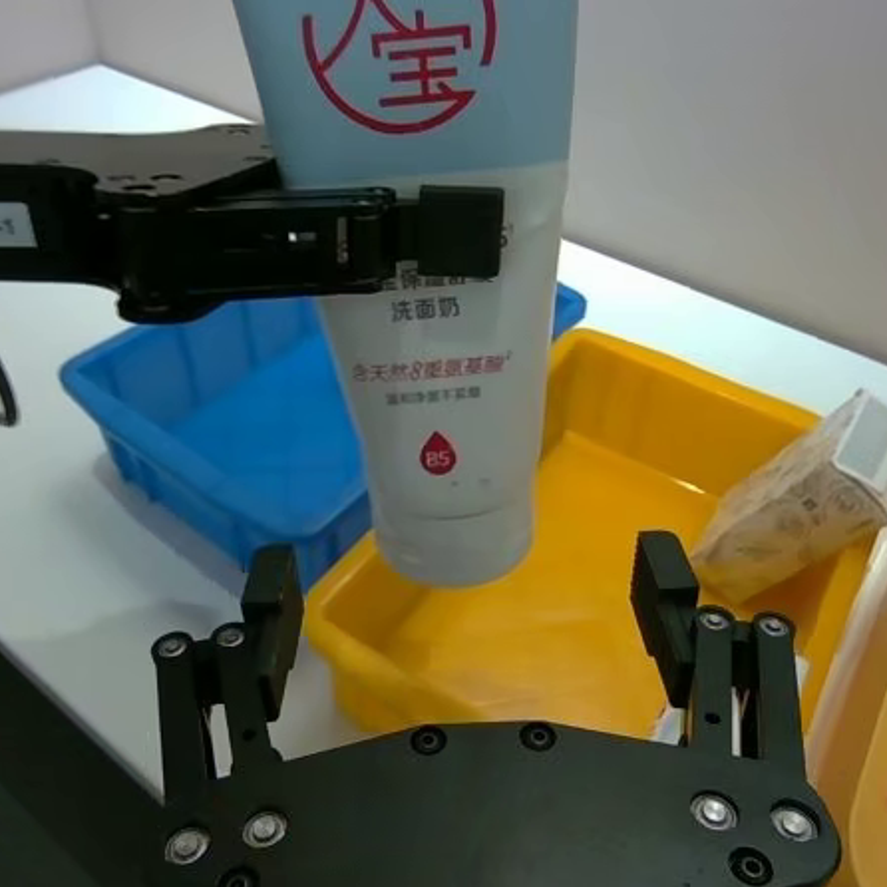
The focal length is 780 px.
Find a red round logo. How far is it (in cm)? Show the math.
Pixel: (428, 58)
Opposite edges: (311, 67), (480, 67)
Span in the image = 480 - 311 = 169 px
Actual span ≈ 3.0 cm
Distance from the camera = focal length · actual span / span in the image = 780 · 3.0 / 169 = 13.8 cm
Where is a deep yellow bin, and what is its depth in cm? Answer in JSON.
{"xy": [649, 436], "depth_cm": 42.3}
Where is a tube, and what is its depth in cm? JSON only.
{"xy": [402, 94], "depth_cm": 14.2}
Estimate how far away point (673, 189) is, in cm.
52.4
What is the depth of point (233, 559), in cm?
39.8
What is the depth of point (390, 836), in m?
0.106
